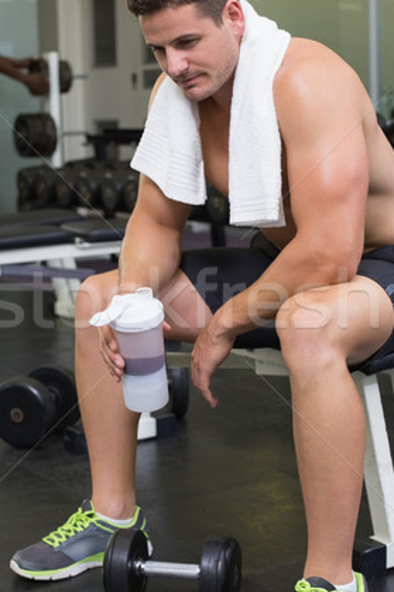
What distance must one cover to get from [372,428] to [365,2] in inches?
159

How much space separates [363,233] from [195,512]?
2.12ft

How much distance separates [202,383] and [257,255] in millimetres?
315

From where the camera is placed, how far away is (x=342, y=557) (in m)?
1.35

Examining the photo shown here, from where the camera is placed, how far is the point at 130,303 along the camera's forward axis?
1358mm

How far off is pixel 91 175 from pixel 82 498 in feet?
10.1

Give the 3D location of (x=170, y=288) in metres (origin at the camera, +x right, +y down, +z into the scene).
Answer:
(-0.04, -0.01, 1.61)

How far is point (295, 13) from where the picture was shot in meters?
5.55

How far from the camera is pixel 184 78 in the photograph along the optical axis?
1.43 m

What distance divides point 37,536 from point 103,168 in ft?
11.0

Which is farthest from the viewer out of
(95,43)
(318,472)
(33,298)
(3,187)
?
(95,43)

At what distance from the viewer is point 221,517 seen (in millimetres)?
1784

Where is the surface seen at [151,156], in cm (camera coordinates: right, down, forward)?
(-7, -21, 159)

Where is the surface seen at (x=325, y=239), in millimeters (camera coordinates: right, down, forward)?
(168, -74, 1370)

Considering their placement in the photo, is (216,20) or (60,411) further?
(60,411)

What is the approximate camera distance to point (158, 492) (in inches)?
75.5

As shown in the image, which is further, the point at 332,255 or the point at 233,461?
the point at 233,461

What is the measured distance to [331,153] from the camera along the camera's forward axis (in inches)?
52.9

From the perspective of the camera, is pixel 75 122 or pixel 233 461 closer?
pixel 233 461

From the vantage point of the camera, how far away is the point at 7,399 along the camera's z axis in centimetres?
219

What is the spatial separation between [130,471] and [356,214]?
1.73ft

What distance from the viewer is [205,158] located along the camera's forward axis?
5.28 ft

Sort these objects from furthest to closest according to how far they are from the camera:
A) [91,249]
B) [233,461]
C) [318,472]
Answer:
[91,249] → [233,461] → [318,472]
